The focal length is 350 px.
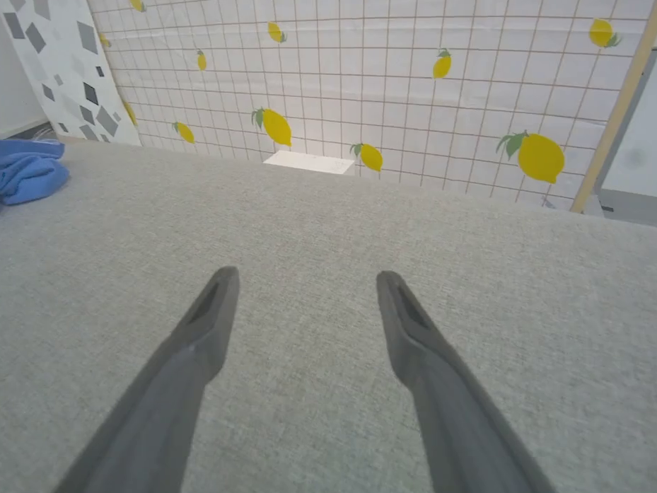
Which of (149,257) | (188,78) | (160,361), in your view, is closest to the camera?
(160,361)

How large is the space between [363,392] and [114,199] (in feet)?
0.862

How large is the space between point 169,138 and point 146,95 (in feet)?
0.462

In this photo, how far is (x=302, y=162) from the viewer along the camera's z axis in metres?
0.858

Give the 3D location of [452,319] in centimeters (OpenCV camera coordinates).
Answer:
(6.0, 3.5, 17.4)

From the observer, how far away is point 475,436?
0.207 ft

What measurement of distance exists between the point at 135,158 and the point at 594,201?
893 millimetres

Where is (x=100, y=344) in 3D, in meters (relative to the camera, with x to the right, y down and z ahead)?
(-0.113, 0.049, 0.162)

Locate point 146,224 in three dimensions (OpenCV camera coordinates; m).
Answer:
(-0.136, -0.016, 0.249)

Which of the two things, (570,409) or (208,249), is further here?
(208,249)

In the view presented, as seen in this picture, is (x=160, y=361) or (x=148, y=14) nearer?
(x=160, y=361)

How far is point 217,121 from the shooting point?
96.4 centimetres

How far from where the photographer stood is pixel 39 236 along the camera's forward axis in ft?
0.791

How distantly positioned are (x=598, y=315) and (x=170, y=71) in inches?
42.52

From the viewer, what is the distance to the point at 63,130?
4.329ft

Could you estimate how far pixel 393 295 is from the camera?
0.097 metres

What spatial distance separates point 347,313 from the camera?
17.7 cm

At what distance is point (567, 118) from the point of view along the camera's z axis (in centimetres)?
63.6

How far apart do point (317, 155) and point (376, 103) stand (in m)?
0.201

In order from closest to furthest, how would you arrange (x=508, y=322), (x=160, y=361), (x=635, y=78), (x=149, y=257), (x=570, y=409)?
(x=160, y=361) → (x=570, y=409) → (x=508, y=322) → (x=149, y=257) → (x=635, y=78)

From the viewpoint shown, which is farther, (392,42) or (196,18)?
(196,18)

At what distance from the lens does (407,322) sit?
3.49 inches

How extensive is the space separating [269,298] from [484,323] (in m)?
0.106
